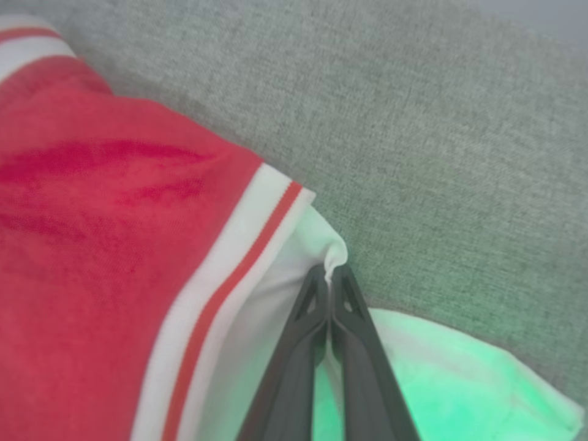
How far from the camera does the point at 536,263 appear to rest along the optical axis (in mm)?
100

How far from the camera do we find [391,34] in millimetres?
108

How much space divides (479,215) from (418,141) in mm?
35

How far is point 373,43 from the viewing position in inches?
4.27

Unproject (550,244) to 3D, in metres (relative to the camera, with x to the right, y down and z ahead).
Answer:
(0.093, 0.009, 0.100)

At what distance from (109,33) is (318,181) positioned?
0.097 m

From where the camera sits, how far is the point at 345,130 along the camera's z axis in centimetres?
10.9

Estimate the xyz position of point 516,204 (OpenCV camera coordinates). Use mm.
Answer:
(81, -6, 102)

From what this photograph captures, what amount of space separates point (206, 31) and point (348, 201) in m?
0.084

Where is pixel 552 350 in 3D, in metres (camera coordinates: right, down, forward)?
(0.093, 0.047, 0.099)

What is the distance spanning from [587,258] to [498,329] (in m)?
0.043

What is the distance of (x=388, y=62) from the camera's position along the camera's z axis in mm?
108

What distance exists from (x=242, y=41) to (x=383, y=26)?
0.173 feet

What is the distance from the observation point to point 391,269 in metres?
0.106

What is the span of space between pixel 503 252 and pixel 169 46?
14.5cm

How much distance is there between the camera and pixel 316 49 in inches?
4.35

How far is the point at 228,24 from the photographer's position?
0.375 feet

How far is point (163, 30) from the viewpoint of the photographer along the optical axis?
11.7 cm
